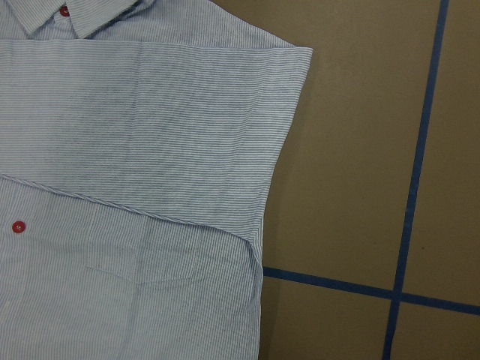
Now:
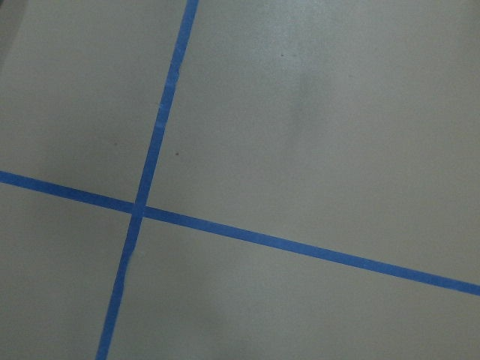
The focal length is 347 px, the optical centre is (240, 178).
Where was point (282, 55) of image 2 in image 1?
out of view
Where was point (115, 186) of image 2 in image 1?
[377, 277]
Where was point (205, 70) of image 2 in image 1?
[438, 179]
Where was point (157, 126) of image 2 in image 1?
[405, 226]
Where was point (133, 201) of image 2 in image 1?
[392, 289]
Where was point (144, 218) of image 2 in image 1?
[401, 302]
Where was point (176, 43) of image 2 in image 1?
[414, 160]
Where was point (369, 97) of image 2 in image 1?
out of view
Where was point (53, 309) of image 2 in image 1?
out of view
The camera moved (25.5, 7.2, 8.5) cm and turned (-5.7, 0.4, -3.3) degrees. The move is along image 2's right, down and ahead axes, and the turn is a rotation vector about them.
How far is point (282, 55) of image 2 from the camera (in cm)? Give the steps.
Same point in image 1: out of view, so can't triangulate
Estimated depth: about 31.7 cm
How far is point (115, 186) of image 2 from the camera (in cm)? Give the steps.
Same point in image 1: (377, 277)
Lens distortion: small
With the camera's turn undone = (377, 277) rotated by (5.7, -0.4, 3.3) degrees = (366, 248)
Disparity in x = 366 - 115 = 251 px
Pixels from centre = 366 - 240 = 126 px
Depth = (focal length * move right - pixels from centre * move ahead) / disparity = (347 * 25.5 - 126 * 8.5) / 251 = (8848.5 - 1071) / 251 = 7777.5 / 251 = 31.0 cm
